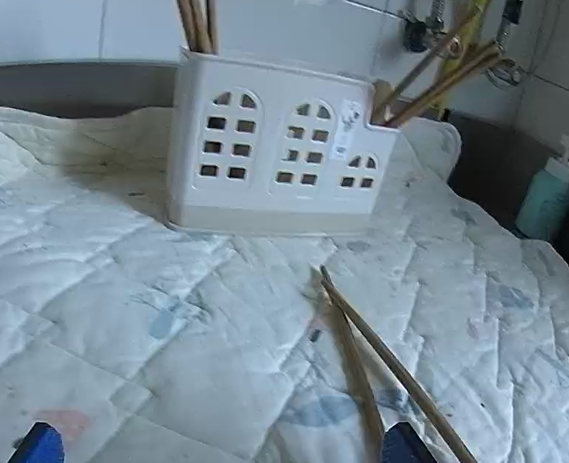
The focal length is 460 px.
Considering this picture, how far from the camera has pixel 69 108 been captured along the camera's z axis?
1.322 feet

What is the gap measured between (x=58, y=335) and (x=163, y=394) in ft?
0.236

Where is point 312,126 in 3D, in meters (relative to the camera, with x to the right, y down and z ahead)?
(0.023, -0.082, 0.352)

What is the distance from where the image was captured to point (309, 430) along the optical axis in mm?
210

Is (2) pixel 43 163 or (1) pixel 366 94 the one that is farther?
(2) pixel 43 163

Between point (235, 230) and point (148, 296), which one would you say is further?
point (235, 230)

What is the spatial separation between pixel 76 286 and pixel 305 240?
19.4cm

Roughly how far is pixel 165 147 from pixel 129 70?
8.9 centimetres

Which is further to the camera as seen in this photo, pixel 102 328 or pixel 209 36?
pixel 209 36

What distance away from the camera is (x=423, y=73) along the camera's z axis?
1.955 ft

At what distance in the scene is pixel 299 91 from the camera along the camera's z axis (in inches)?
13.09

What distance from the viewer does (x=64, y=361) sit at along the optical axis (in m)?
0.209

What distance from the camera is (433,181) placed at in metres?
0.632

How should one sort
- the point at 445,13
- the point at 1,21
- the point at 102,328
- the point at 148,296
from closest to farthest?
the point at 102,328 → the point at 148,296 → the point at 1,21 → the point at 445,13

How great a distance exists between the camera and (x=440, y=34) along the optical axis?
506 millimetres

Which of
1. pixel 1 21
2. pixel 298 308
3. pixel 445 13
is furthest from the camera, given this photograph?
pixel 445 13

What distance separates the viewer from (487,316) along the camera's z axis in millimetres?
351

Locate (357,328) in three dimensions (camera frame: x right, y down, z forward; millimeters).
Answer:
(49, 63, 294)

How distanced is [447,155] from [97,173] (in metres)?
0.471

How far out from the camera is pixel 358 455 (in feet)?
0.663

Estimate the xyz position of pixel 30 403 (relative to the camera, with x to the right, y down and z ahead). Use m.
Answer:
(-0.119, 0.079, 0.179)

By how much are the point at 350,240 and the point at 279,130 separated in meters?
0.122

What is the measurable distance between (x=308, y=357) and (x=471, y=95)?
554 millimetres
